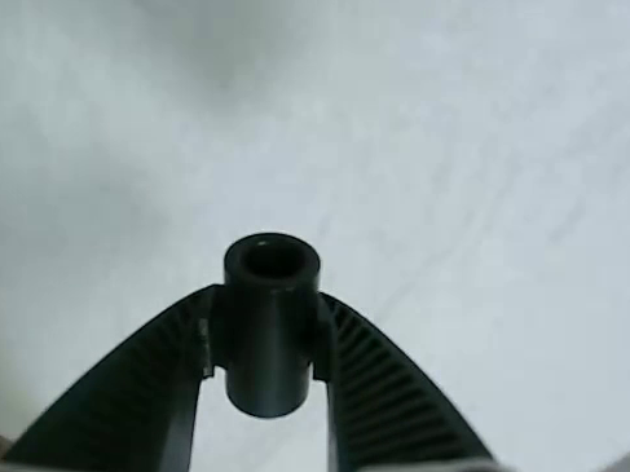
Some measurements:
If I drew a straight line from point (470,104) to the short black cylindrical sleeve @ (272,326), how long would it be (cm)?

8.9 cm.

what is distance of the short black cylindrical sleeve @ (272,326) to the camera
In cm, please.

12.4 cm.

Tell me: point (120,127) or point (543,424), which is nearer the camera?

Point (120,127).

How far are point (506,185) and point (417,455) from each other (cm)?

11.2 cm.

